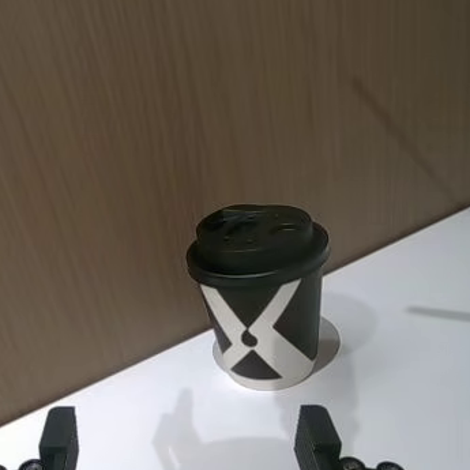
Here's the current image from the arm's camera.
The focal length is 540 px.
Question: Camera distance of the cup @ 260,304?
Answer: 0.314 m.

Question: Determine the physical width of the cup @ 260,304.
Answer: 0.073 m.

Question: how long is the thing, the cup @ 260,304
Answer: 0.122 m.

